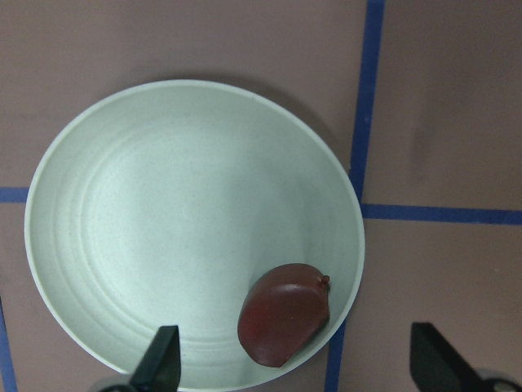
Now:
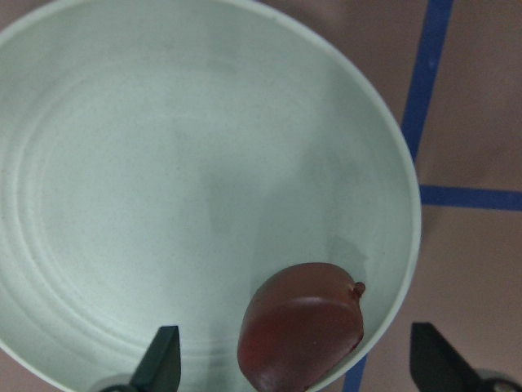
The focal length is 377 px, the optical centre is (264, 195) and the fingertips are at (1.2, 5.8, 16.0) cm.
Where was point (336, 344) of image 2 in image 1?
[309, 319]
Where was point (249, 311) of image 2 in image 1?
[246, 299]
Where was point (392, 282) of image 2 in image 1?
[349, 275]
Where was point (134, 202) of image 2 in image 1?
[162, 221]
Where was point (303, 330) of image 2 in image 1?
[284, 309]
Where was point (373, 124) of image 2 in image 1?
[325, 162]
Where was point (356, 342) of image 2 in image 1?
[324, 318]
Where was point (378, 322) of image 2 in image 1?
[342, 305]
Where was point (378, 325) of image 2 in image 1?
[343, 307]
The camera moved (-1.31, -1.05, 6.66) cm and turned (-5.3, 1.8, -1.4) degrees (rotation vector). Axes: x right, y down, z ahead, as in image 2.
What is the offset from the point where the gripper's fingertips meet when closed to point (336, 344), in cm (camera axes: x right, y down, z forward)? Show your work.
Match in image 1: (309, 319)
Lens distortion: small
Corrected for the turn = (309, 319) rotated by (5.3, -1.8, 1.4) degrees = (293, 282)
Shift in y = 282 - 344 = -62 px
Pixels from centre = 282 - 195 = 87 px
Depth = (focal length × move down - pixels from centre × move ahead) / shift = (377 × (-1.05) - 87 × 6.66) / (-62) = (-395.85 - 579.42) / (-62) = -975.27 / (-62) = 15.7 cm
Right of the camera = (x - centre x) × depth / focal length = (336 - 264) × 15.7 / 377 = 3.0 cm
Down from the camera = (y - centre y) × depth / focal length = (344 - 195) × 15.7 / 377 = 6.2 cm
Offset = (right, down, depth) - fingertips = (3.0, 6.2, 15.7) - (1.2, 5.8, 16.0) = (1.8, 0.4, -0.3) cm
Between the fingers? yes
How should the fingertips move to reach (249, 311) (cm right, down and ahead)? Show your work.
Match in image 1: (246, 299)
Lens distortion: small
Corrected for the turn = (246, 299) rotated by (5.3, -1.8, 1.4) degrees = (233, 262)
Shift in y = 262 - 311 = -49 px
Pixels from centre = 262 - 195 = 67 px
Depth = (focal length × move down - pixels from centre × move ahead) / shift = (377 × (-1.05) - 67 × 6.66) / (-49) = (-395.85 - 446.22) / (-49) = -842.07 / (-49) = 17.2 cm
Right of the camera = (x - centre x) × depth / focal length = (249 - 264) × 17.2 / 377 = -0.7 cm
Down from the camera = (y - centre y) × depth / focal length = (311 - 195) × 17.2 / 377 = 5.3 cm
Offset = (right, down, depth) - fingertips = (-0.7, 5.3, 17.2) - (1.2, 5.8, 16.0) = (-1.9, -0.5, 1.2) cm
Between the fingers? maybe
